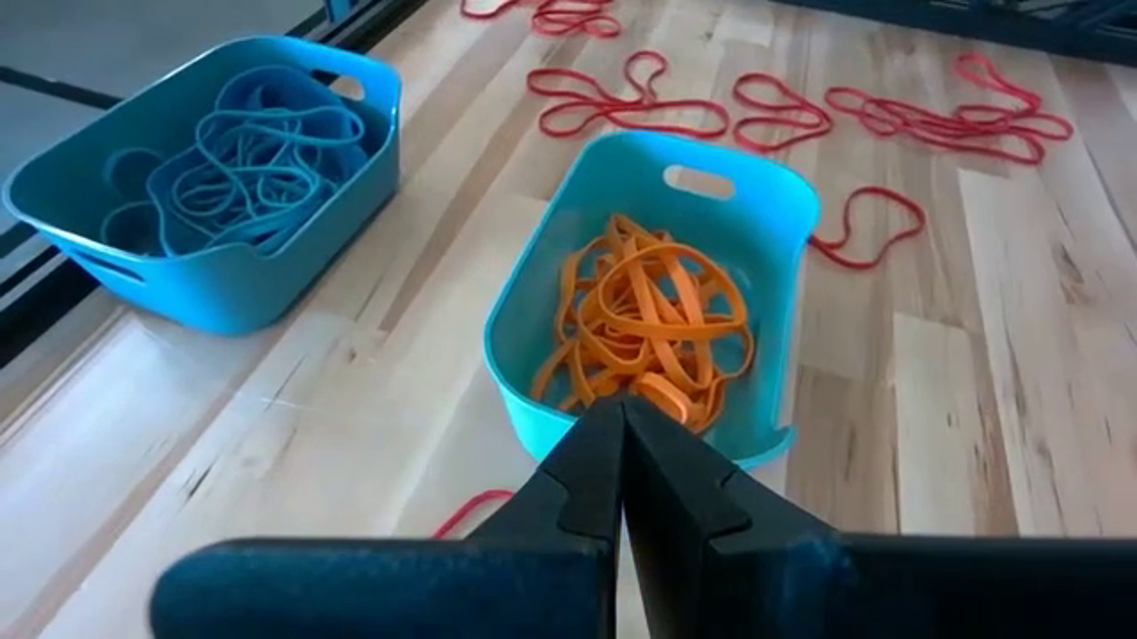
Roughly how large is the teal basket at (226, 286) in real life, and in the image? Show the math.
True size ≈ 15.3 cm
Edges: (94, 276), (400, 84)
Size in the image = √((400 − 94)² + (276 − 84)²) = 361 px
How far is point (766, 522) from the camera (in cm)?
6.1
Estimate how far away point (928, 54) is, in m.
0.46
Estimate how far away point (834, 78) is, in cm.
42.2
